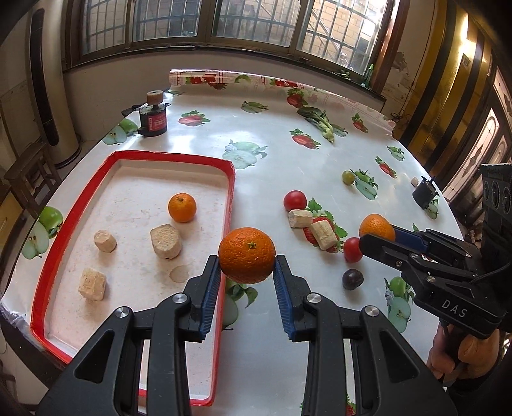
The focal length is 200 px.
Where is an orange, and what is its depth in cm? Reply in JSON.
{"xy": [246, 255], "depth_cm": 10.7}
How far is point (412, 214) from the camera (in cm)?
34.1
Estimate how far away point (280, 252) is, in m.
0.234
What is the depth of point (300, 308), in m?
0.074
